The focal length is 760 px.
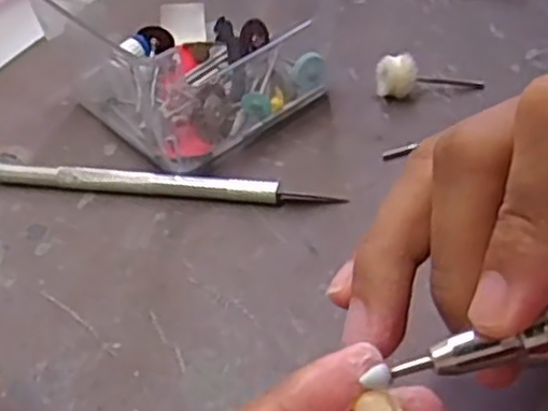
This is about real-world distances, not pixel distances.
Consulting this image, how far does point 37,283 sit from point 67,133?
8.3 cm

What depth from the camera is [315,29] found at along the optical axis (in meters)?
0.361

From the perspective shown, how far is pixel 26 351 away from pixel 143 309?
0.040 m

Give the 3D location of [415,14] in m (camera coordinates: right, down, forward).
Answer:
(0.068, -0.092, 0.368)

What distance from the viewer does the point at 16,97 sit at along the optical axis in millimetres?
343

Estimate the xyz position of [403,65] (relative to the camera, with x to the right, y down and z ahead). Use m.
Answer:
(0.054, -0.058, 0.317)

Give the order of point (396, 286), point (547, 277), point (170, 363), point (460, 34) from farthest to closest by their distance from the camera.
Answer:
point (460, 34), point (170, 363), point (396, 286), point (547, 277)

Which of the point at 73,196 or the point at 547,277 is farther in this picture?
the point at 73,196

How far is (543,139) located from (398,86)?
0.182 metres

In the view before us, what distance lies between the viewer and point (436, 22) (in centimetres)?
36.3

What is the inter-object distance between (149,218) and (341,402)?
5.97 inches

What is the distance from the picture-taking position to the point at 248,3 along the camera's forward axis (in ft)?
1.249

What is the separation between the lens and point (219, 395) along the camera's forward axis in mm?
228

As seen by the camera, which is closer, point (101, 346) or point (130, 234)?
point (101, 346)

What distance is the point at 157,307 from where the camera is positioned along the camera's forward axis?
0.835ft

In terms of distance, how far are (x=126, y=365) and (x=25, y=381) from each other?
0.032 meters

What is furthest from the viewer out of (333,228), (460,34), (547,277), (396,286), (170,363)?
(460,34)

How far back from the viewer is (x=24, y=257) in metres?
0.275

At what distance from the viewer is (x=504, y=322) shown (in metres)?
0.143

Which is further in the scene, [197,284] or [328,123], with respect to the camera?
[328,123]

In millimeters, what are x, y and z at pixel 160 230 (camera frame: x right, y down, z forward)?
(-42, 9, 280)

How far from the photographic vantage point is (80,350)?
244 mm

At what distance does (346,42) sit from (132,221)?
138mm
